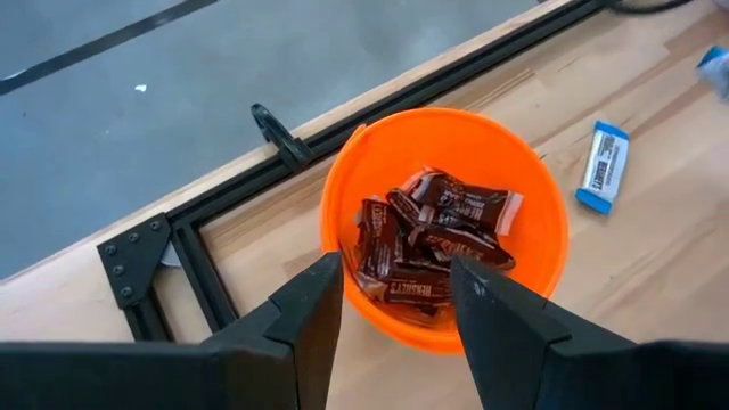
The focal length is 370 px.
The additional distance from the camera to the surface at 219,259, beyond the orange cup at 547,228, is 9.7 cm.
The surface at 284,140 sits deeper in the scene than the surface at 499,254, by 6.9 cm.
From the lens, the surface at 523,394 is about 6.7 cm away.
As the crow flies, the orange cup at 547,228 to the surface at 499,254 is 4.1 cm.
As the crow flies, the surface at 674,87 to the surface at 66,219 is 162.4 cm.
